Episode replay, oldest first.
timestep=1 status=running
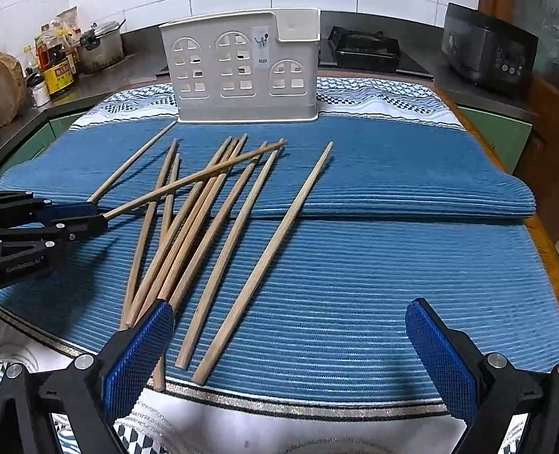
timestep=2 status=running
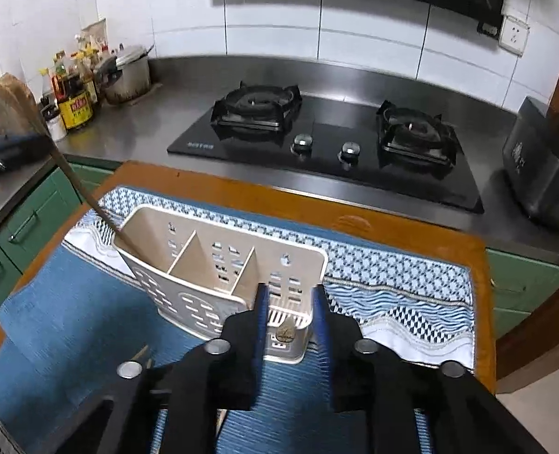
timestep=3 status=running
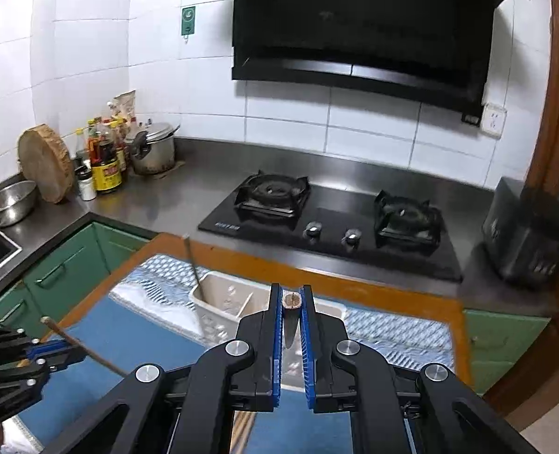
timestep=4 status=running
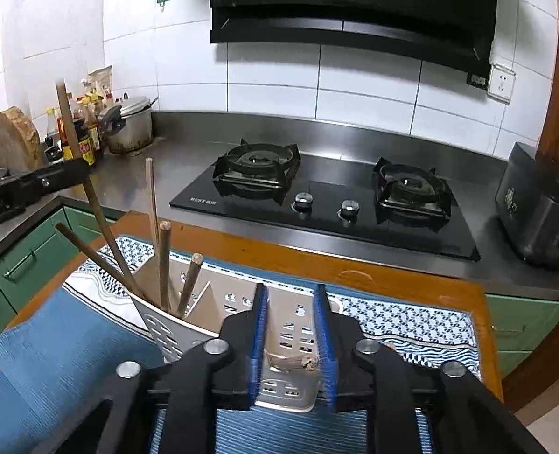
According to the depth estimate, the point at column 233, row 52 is 85.8 cm from the camera.
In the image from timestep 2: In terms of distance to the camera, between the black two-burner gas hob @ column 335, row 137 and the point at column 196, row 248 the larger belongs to the black two-burner gas hob @ column 335, row 137.
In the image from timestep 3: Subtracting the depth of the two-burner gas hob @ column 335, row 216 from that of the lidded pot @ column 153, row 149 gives 16.0 cm.
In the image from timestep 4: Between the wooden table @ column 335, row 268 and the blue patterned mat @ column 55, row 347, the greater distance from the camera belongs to the wooden table.
